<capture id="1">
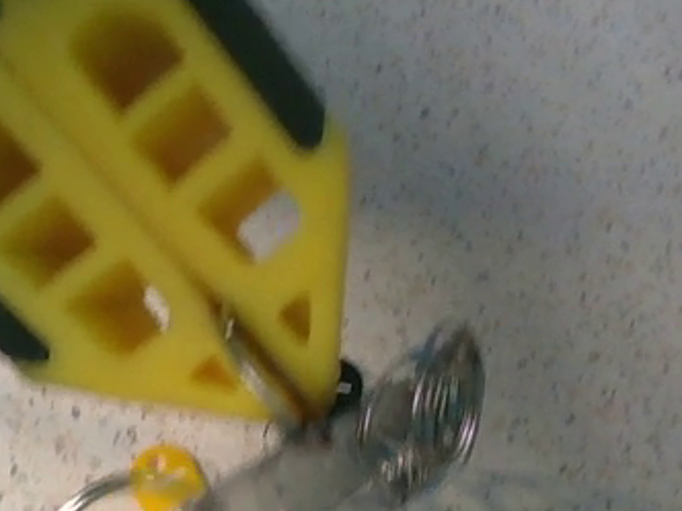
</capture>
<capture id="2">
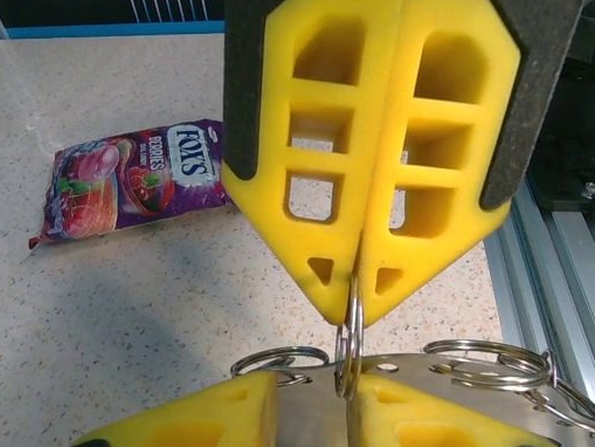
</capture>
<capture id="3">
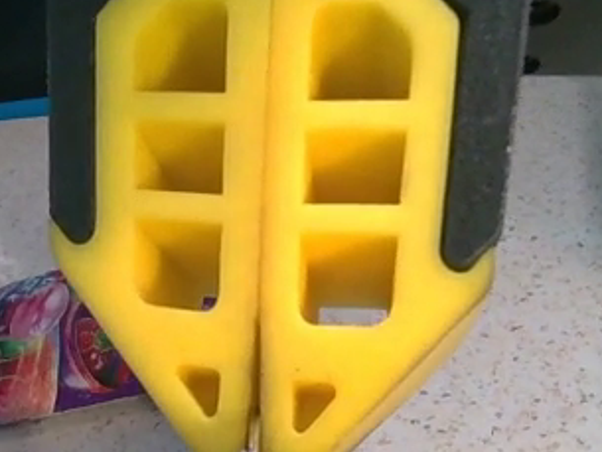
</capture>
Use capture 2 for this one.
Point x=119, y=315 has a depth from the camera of 30.2 cm.
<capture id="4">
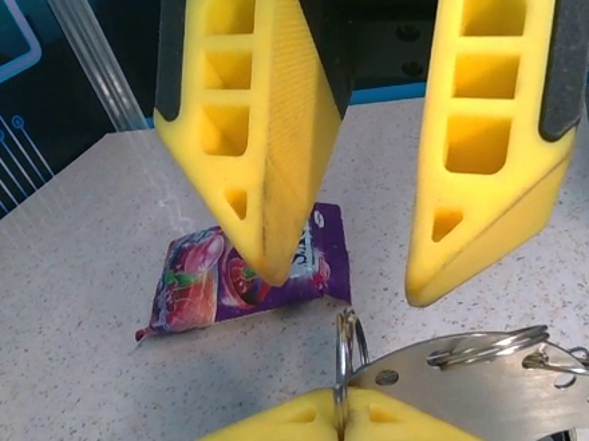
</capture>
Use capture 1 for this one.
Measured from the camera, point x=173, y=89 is 9.2 cm away.
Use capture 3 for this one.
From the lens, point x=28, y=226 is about 56.2 cm away.
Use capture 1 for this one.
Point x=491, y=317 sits 29.1 cm from the camera.
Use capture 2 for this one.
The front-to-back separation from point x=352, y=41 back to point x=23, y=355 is 21.5 cm.
